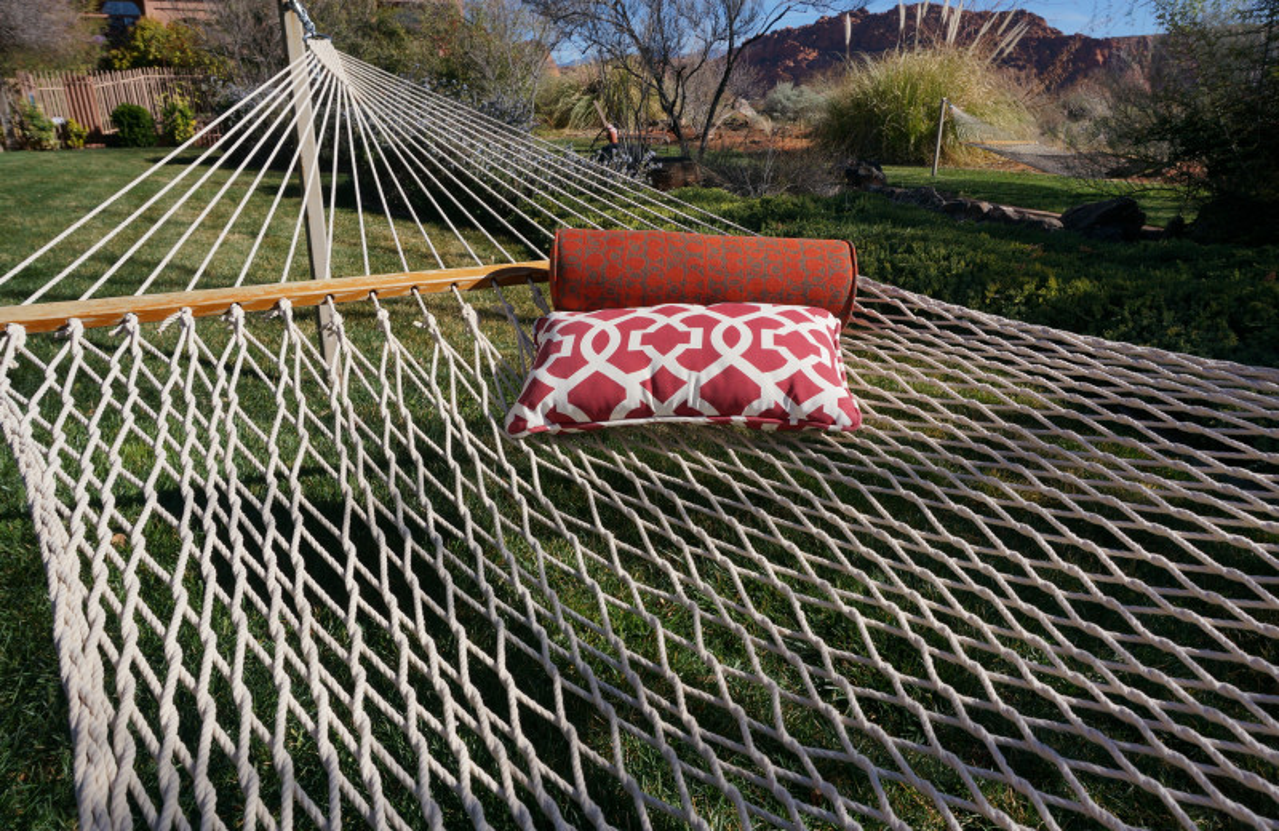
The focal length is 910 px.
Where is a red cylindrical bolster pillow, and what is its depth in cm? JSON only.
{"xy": [697, 270], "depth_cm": 144.9}
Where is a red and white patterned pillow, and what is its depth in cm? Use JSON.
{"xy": [688, 368], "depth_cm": 132.0}
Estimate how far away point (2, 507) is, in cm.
151.5
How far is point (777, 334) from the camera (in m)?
1.35
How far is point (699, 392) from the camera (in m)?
1.31
